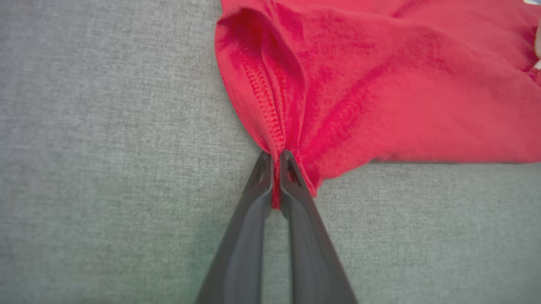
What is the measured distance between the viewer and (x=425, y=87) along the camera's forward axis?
4.89 inches

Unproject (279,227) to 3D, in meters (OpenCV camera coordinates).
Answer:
(0.004, 0.037, 0.093)

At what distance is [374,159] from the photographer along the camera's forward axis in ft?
0.361

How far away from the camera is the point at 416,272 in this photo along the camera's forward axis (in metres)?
0.104

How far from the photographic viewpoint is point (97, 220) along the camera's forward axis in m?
0.079

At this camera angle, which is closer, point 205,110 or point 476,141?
point 205,110

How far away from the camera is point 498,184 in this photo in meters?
0.123

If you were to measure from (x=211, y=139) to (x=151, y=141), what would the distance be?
0.98 inches

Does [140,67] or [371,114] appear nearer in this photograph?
[140,67]

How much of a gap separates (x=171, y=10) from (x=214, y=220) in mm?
103

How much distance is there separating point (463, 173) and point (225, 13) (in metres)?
0.161

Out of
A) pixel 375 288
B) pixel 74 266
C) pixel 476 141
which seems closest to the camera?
pixel 74 266

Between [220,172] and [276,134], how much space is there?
0.031 metres

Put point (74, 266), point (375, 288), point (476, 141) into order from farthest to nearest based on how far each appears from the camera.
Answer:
point (476, 141)
point (375, 288)
point (74, 266)

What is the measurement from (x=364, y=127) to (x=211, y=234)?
9.2 centimetres

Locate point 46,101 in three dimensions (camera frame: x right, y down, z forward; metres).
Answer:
(-0.093, -0.018, 0.082)

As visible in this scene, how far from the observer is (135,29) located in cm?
9.5

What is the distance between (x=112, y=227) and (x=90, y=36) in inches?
3.36

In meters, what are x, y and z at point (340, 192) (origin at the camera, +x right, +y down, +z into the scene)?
(0.034, 0.023, 0.101)

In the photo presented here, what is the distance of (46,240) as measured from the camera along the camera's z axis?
75 millimetres

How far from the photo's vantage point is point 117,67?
9.0 cm

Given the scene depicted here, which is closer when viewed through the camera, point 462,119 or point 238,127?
point 238,127

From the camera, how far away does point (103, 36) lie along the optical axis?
91mm
